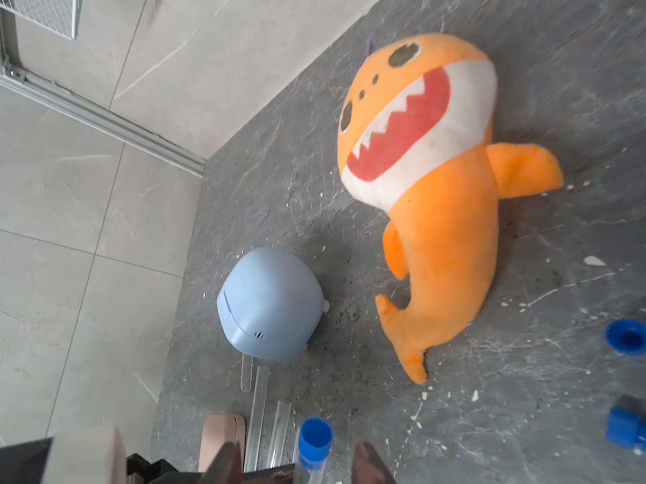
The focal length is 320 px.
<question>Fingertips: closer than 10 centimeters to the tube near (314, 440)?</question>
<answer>Yes</answer>
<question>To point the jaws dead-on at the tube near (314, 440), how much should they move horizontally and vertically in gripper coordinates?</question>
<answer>Right: 0.6 centimeters; down: 4.4 centimeters</answer>
